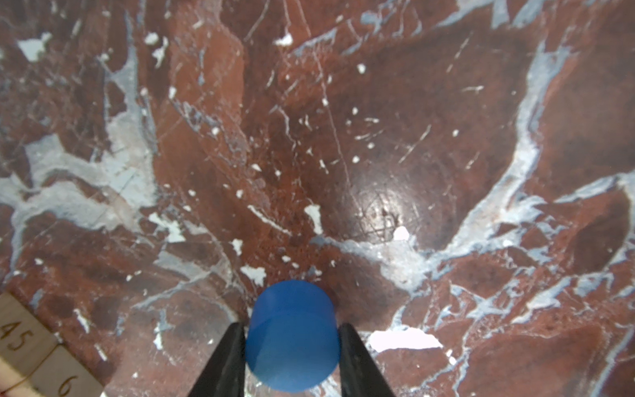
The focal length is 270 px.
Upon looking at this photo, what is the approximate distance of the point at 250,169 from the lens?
0.083 meters

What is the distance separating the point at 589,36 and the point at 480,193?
47 mm

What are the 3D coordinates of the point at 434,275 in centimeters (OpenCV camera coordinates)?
(4.0, 2.5, 10.1)

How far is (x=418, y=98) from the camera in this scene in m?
0.081

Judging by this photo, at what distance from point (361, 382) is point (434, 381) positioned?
6.5 centimetres

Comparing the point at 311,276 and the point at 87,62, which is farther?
the point at 311,276

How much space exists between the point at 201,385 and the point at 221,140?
0.060 metres

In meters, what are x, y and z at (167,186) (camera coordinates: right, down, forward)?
(-0.047, -0.004, 0.082)

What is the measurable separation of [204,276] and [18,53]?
79 millimetres

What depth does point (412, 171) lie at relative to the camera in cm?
8.8

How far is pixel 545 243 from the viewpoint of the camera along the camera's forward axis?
0.331 ft

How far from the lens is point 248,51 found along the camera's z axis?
0.072 metres

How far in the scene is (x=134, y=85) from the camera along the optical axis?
0.072 metres

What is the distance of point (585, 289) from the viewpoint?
10.9cm

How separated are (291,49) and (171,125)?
4.0cm

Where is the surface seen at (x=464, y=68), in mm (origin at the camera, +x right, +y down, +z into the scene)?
(41, -34, 79)

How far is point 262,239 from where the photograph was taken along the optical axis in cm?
9.1

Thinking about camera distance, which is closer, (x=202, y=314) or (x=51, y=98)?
(x=51, y=98)

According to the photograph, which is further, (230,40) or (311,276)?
(311,276)

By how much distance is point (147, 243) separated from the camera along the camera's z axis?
0.288 feet

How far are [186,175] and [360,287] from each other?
69 mm
